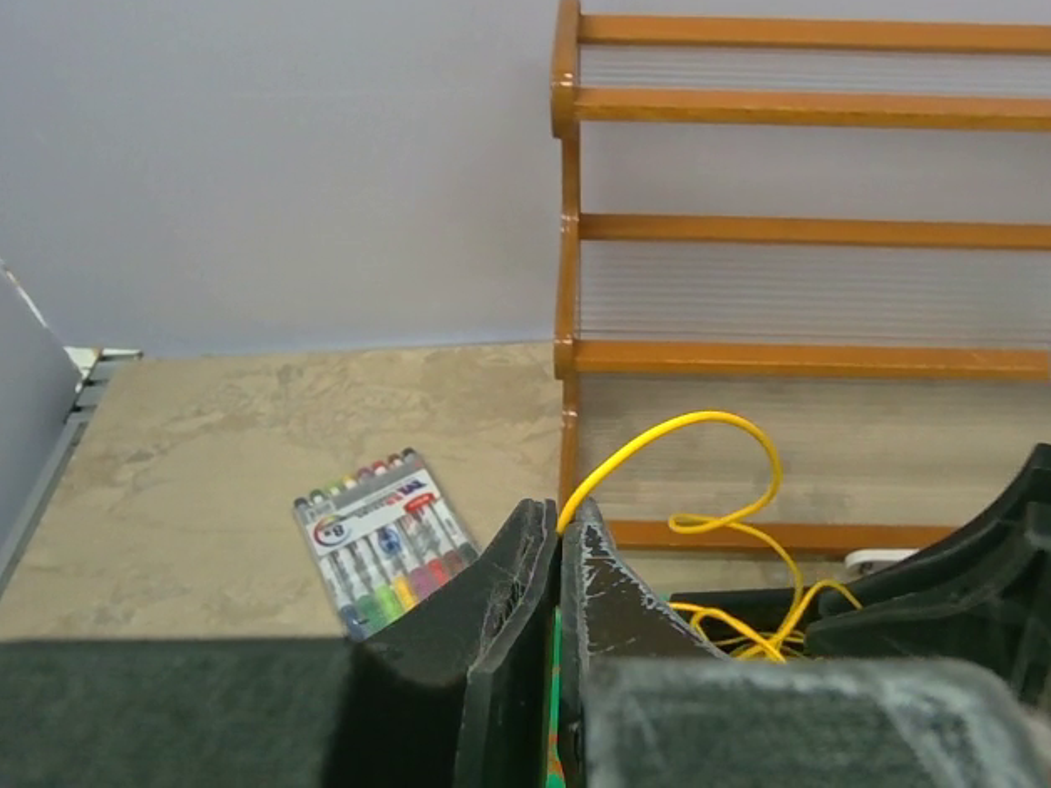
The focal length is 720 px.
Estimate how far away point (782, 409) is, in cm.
60.0
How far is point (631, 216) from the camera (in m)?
0.510
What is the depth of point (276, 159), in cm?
51.1
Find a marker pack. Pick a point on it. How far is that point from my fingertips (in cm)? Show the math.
Where the fingertips would meet: pixel (561, 515), depth ≈ 14.8 cm
Marker pack: pixel (384, 532), depth ≈ 50.6 cm
Forward = object depth - fingertip depth = 50.6 - 14.8 = 35.8 cm
Right of the fingertips ≈ -14.4 cm
Down from the fingertips ≈ 7.3 cm
Distance = √(forward² + right² + down²) = √(35.8² + (-14.4)² + 7.3²) = 39.3 cm
